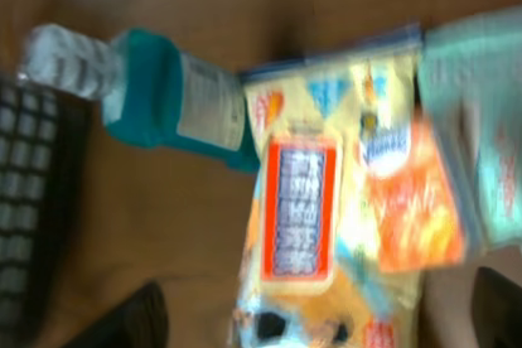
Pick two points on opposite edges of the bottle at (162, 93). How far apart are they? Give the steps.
True size ≈ 13.7 cm
Edge pixels: (24, 59), (245, 114)
Apparent size = √((245 - 24)² + (114 - 59)²) = 228 px
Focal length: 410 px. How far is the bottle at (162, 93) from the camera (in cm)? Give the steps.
Distance = focal length · true size / apparent size = 410 · 13.7 / 228 = 24.6 cm
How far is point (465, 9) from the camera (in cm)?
25.9
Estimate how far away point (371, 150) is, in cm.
22.4
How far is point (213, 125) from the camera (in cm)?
28.1
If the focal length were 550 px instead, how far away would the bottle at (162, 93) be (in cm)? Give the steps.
Distance = focal length · true size / apparent size = 550 · 13.7 / 228 = 33.0 cm
